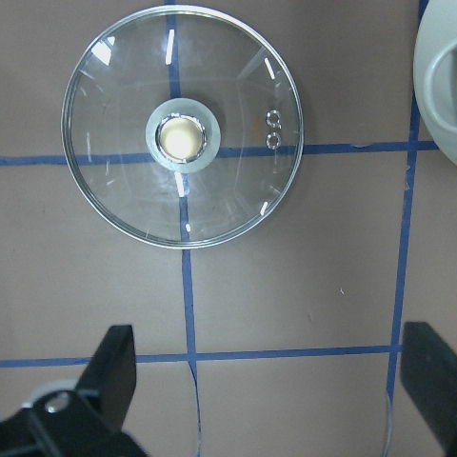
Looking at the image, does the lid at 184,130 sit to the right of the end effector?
no
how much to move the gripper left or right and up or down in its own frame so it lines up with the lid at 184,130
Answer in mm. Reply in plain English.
In the end effector's frame, pointing the fingers straight at the lid at 184,130 calls for a shift of 60mm to the left and 73mm up.
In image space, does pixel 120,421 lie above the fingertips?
No.
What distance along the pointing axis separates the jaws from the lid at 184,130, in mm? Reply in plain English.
The approach depth from the fingertips to the lid at 184,130 is about 237mm.
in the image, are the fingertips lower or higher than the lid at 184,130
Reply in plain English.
In the image, the fingertips appear lower than the lid at 184,130.
